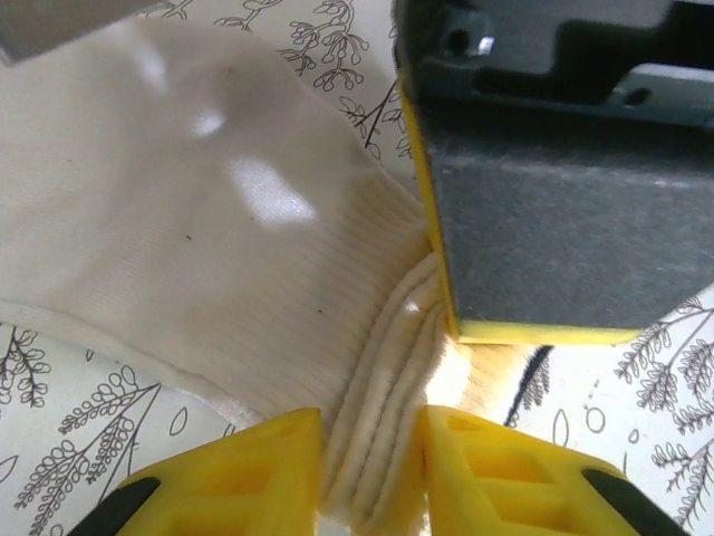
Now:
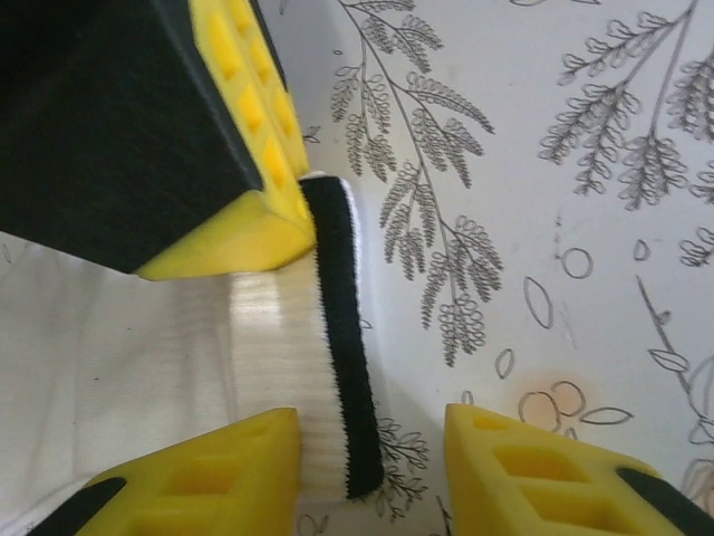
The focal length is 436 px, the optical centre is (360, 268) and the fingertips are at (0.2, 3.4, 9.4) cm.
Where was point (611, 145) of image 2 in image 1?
[646, 357]
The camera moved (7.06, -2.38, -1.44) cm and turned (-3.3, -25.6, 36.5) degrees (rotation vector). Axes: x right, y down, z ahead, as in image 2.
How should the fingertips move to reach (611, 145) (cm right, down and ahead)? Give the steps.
Match in image 1: (646, 357)
Lens distortion: small
With the camera's turn undone = (646, 357) rotated by (3.3, 25.6, -36.5) degrees = (1054, -11)
Parallax in x = 1054 - 611 = 443 px
Pixels from centre = 1054 - 360 = 694 px
Depth = (focal length * move right - pixels from centre * move ahead) / parallax = (436 * 7.06 - 694 * (-1.44)) / 443 = (3078.16 - (-999.36)) / 443 = 4077.52 / 443 = 9.2 cm
Right of the camera = (x - centre x) * depth / focal length = (611 - 360) * 9.2 / 436 = 5.3 cm
Down from the camera = (y - centre y) * depth / focal length = (145 - 268) * 9.2 / 436 = -2.6 cm
Offset = (right, down, depth) - fingertips = (5.3, -2.6, 9.2) - (0.2, 3.4, 9.4) = (5.1, -6.0, -0.2) cm
Is that point where the fingertips would close? no
